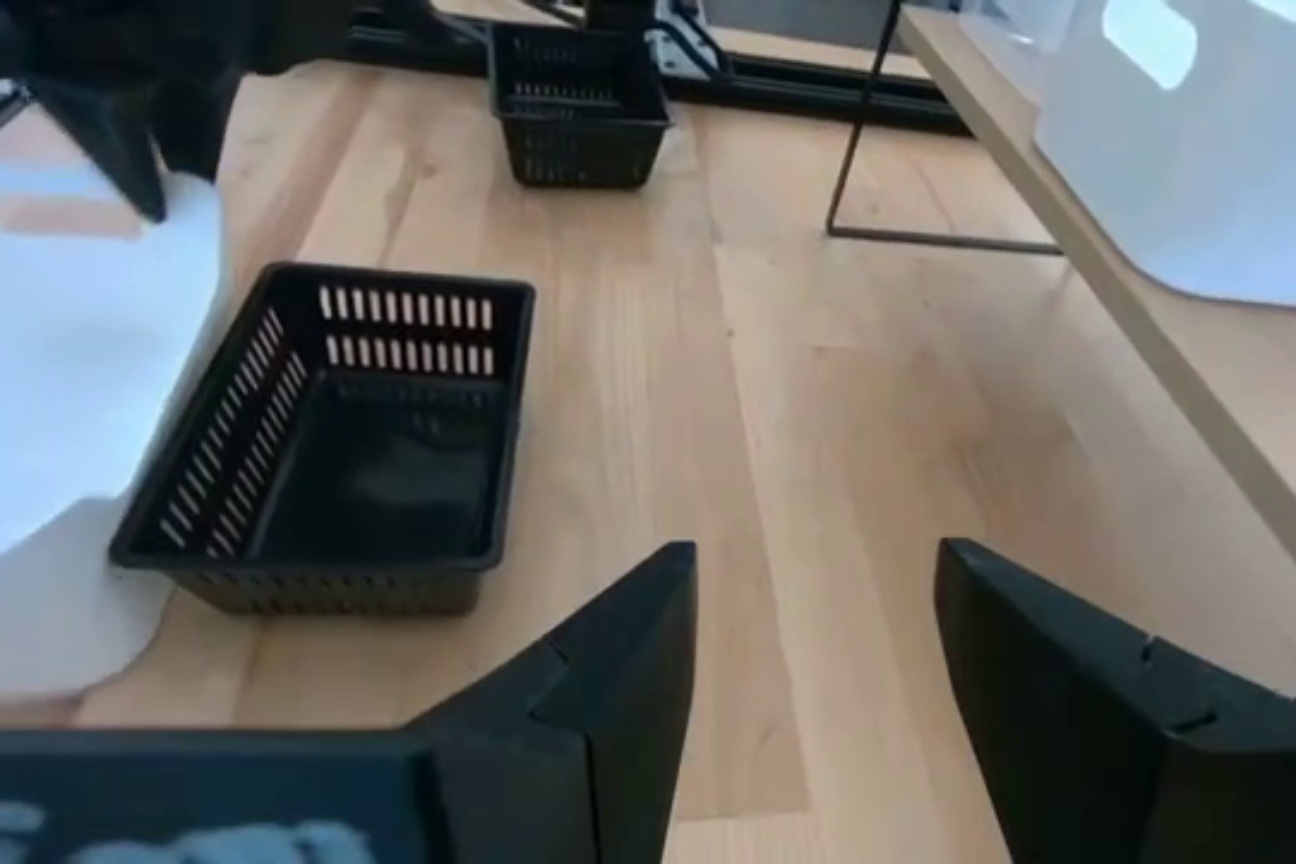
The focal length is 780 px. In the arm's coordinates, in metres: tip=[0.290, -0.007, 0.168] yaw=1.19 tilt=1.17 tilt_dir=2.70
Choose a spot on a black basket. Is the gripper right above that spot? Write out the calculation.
Black basket: at (318, 505)
Going straight down, the gripper lands: below the image
Gap right in the image ≈ -0.154 m
Gap up in the image ≈ 0.138 m
Image right, in the arm's axes = (cos(yaw), sin(yaw)) = (cos(1.19), sin(1.19)) = (0.372, 0.928)
Image up, in the arm's axes = (-sin(yaw), cos(yaw)) = (-0.928, 0.372)
Move = gap right × image right + gap up × image up = -0.154 × (0.372, 0.928) + 0.138 × (-0.928, 0.372) = (-0.185, -0.092) m
New position = tip + move = (0.290, -0.007) + (-0.185, -0.092) = (0.105, -0.099) m
Length of the move = √((-0.185)² + (-0.092)²) = 0.207 m
Lined up (within 0.02 m)? 0.207 ≥ 0.02, so no
